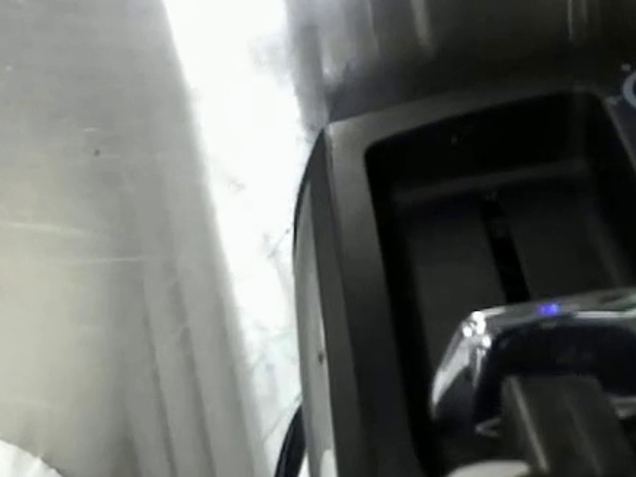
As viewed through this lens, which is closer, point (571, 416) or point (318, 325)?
point (571, 416)

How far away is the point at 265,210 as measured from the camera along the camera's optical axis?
30.1 centimetres

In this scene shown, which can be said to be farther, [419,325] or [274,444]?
[274,444]

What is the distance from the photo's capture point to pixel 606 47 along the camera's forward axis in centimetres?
28.1

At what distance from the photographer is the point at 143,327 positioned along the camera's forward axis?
1.046 ft

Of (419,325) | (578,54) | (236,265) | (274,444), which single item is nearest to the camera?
(419,325)

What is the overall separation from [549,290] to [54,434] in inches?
7.05

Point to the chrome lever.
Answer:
[556,329]

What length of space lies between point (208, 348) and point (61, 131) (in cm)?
7.9

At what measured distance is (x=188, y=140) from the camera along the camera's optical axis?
0.951ft

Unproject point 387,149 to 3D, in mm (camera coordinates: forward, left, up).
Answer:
(256, -17, 21)

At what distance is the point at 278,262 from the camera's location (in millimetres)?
310

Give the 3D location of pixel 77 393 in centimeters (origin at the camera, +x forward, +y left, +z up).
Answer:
(33.0, 7.4, -4.8)

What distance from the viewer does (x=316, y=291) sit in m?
0.240

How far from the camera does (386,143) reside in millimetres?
256

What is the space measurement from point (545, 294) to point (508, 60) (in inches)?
3.09

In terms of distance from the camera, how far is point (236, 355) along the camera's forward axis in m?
0.325

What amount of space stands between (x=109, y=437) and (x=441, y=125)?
0.156 metres
